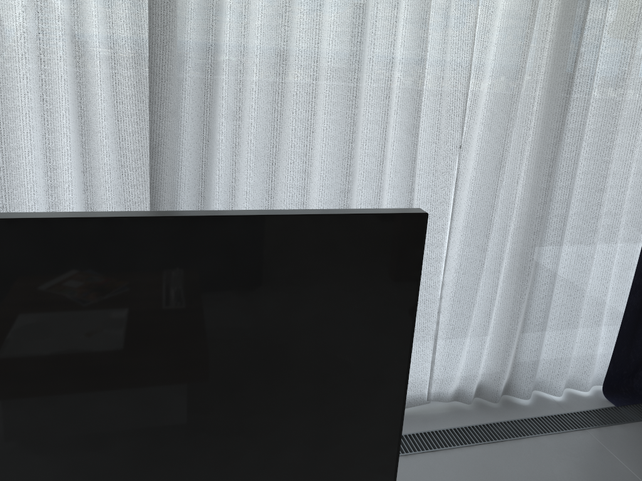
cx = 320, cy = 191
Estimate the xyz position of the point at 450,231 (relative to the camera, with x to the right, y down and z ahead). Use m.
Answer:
(0.50, 0.16, 2.14)

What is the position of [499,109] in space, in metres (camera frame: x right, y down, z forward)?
(0.67, -0.30, 2.06)

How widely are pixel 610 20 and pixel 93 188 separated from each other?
6.53ft

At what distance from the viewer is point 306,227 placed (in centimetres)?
54

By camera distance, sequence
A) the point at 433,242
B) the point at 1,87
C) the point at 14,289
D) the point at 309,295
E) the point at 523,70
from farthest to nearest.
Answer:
the point at 433,242, the point at 523,70, the point at 1,87, the point at 309,295, the point at 14,289

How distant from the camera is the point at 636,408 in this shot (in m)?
2.47

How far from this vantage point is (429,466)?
2025 mm

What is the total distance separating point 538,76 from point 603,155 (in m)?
0.46

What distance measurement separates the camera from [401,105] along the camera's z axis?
1.98 m

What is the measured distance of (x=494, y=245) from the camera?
2.24 m

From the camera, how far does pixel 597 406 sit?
2.46 meters

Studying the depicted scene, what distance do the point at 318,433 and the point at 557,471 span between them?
185cm

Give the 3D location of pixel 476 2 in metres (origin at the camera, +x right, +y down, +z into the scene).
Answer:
(0.54, -0.66, 1.93)

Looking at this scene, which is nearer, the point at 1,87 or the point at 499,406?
the point at 1,87

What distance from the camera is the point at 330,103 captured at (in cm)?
193

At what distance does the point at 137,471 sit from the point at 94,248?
0.80 ft

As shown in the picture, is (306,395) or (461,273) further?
(461,273)

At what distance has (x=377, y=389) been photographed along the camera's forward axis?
0.61 m

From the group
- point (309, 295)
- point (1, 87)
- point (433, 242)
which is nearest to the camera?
point (309, 295)

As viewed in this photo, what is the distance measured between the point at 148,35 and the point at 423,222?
4.57 feet

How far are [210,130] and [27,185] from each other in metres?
0.60

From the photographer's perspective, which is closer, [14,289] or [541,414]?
[14,289]

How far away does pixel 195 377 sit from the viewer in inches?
21.7
